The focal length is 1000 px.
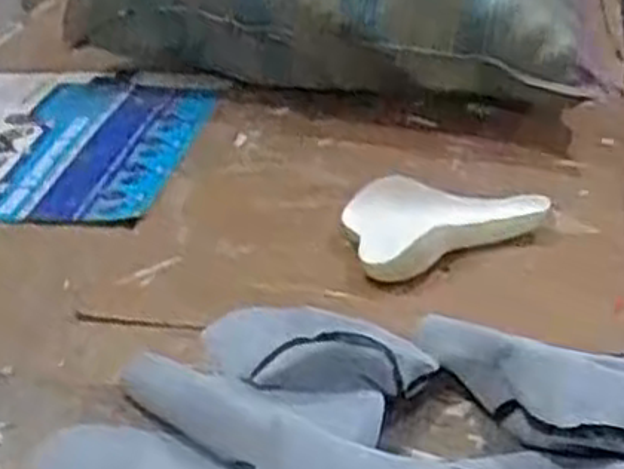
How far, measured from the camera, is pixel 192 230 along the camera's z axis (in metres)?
1.456

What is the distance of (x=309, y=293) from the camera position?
1.271 metres

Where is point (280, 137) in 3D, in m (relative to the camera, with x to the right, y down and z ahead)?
(-0.051, -0.161, 1.675)

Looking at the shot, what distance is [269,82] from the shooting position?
1.847m

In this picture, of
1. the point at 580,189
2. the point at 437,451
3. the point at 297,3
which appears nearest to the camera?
the point at 437,451

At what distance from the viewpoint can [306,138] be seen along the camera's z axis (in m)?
1.667

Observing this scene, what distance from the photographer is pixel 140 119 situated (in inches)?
71.19

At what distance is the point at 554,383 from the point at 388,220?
454 mm

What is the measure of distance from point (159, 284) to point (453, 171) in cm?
54.6

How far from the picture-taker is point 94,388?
1122mm

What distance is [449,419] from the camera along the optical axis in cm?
103.2

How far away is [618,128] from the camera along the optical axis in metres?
1.620

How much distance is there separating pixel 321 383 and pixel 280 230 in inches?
17.99

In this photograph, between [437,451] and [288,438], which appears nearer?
[288,438]

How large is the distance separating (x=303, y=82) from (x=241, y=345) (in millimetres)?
786

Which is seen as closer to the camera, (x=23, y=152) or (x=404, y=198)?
(x=404, y=198)

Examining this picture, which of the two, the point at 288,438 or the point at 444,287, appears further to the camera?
the point at 444,287

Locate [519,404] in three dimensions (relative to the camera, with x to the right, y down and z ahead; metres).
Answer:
(0.205, 0.168, 0.979)

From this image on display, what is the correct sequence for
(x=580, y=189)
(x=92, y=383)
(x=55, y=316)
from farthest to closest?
(x=580, y=189) → (x=55, y=316) → (x=92, y=383)

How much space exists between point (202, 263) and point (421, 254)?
0.960ft

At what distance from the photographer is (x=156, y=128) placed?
1.755 m

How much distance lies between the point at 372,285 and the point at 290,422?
39.1 cm

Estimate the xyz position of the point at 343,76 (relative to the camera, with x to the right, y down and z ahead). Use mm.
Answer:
(57, -276, 1754)
